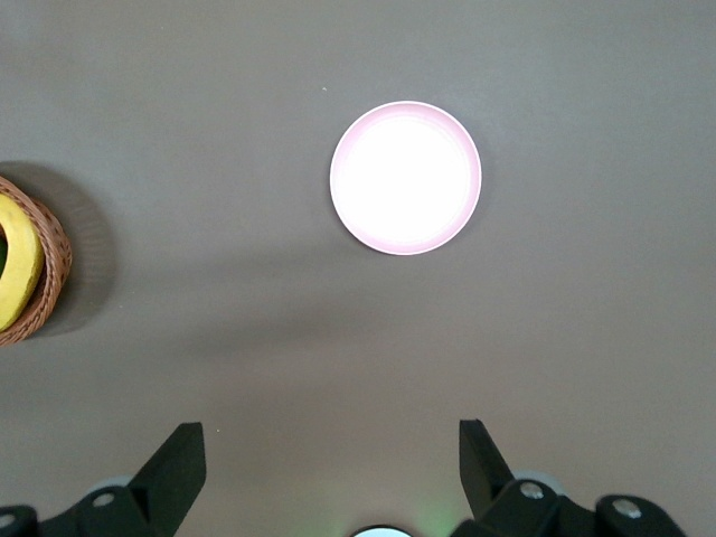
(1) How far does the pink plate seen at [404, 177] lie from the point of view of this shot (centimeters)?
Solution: Its depth is about 57.5 cm.
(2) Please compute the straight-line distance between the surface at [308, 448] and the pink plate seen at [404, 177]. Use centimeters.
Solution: Roughly 43.3 cm.
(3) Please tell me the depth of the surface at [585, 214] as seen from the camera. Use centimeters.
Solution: 58.7 cm from the camera.
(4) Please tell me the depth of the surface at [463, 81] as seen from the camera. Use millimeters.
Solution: 557 mm.
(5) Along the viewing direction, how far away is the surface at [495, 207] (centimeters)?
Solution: Around 58.9 cm.
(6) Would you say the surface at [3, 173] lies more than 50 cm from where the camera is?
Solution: Yes.
